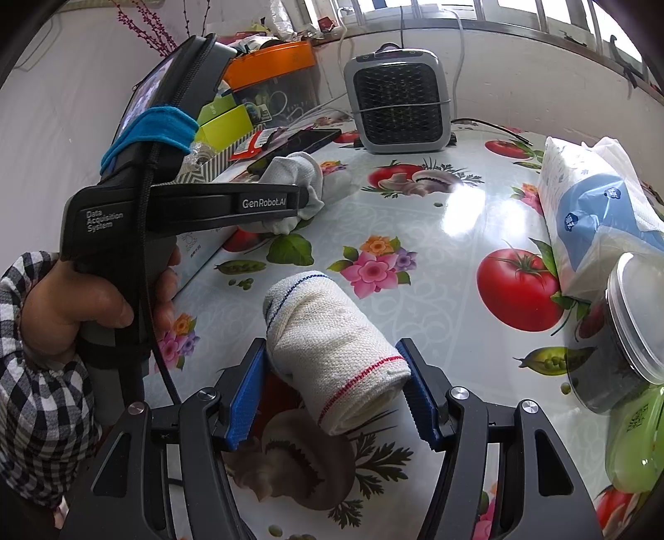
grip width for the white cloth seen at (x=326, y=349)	2 in
